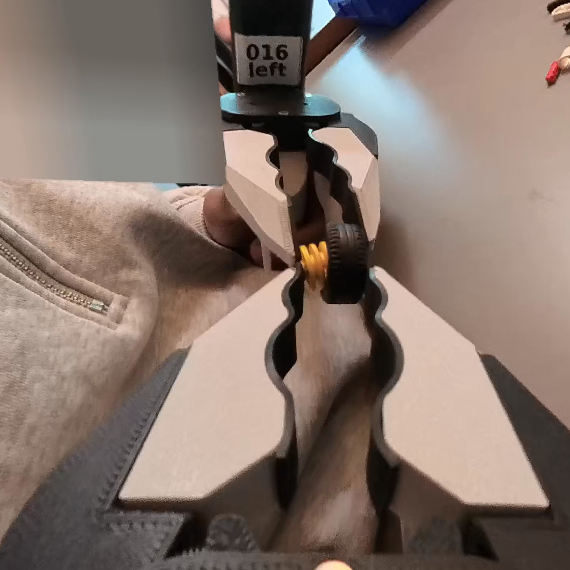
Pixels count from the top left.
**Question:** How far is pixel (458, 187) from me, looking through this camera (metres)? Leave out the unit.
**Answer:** 0.212

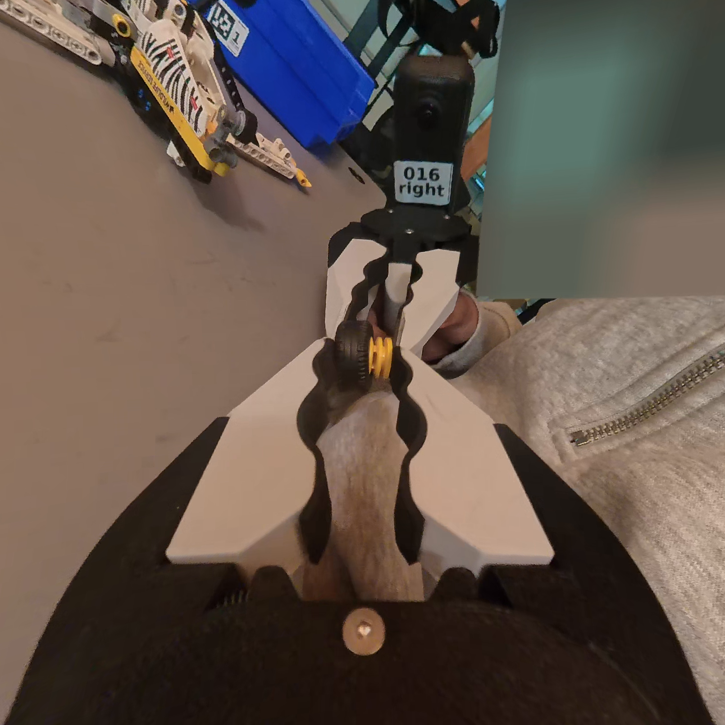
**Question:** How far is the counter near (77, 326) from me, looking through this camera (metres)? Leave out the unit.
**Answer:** 0.132

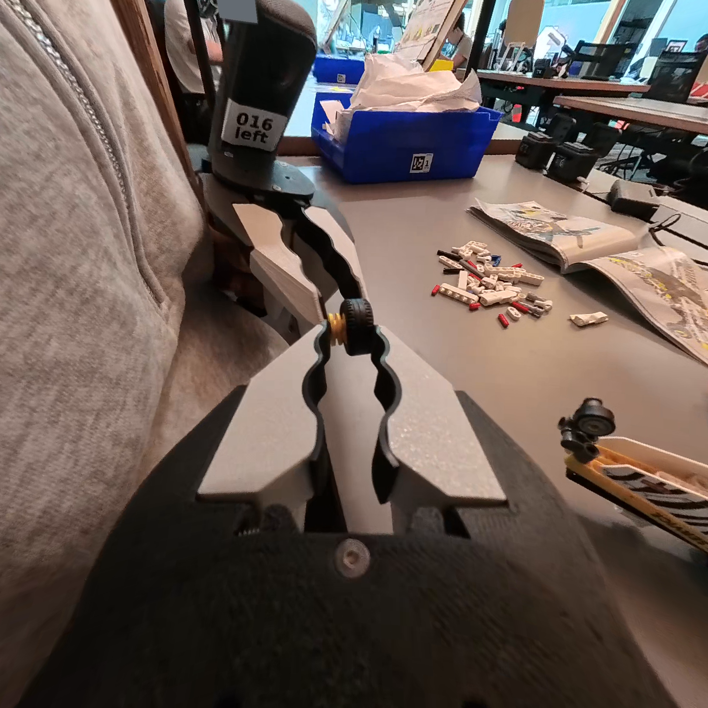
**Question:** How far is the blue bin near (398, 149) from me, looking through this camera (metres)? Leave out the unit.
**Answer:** 0.499

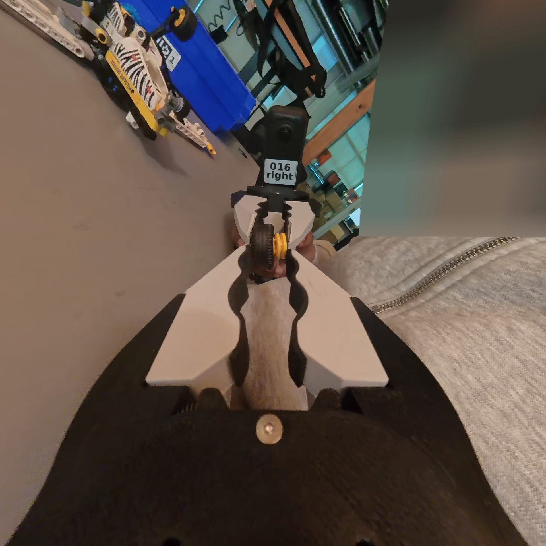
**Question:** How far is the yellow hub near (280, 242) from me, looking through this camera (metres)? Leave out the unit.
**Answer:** 0.149

